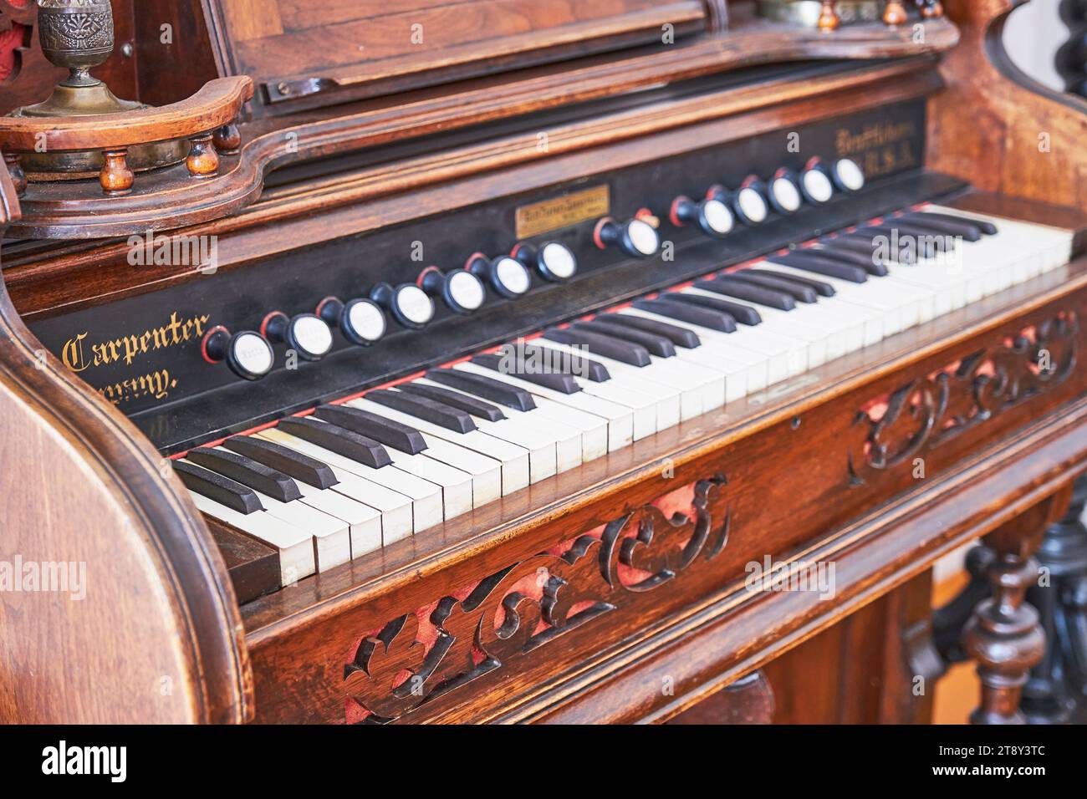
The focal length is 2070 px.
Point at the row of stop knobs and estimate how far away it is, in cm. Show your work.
Location: (517, 267)
Edges: (207, 360), (859, 170)
Size in pixels = sqrt((859 - 207)**2 + (360 - 170)**2) = 679 px
Actual size ~ 47.7 cm
Distance = focal length * actual size / size in pixels = 2070 * 47.7 / 679 = 145.4 cm
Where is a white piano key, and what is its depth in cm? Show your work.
Location: (467, 441)
Edges: (352, 400), (528, 472)
Size in pixels = sqrt((528 - 352)**2 + (472 - 400)**2) = 190 px
Actual size ~ 11.6 cm
Distance = focal length * actual size / size in pixels = 2070 * 11.6 / 190 = 126.4 cm
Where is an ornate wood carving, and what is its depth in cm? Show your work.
Location: (529, 606)
Edges: (347, 694), (725, 508)
Size in pixels = sqrt((725 - 347)**2 + (694 - 508)**2) = 421 px
Actual size ~ 25.8 cm
Distance = focal length * actual size / size in pixels = 2070 * 25.8 / 421 = 126.9 cm
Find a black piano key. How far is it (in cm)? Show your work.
Location: (528, 373)
Edges: (473, 358), (580, 388)
Size in pixels = sqrt((580 - 473)**2 + (388 - 358)**2) = 111 px
Actual size ~ 7.4 cm
Distance = focal length * actual size / size in pixels = 2070 * 7.4 / 111 = 138.0 cm
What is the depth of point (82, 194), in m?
1.156
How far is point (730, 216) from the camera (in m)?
1.613
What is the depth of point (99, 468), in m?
1.074
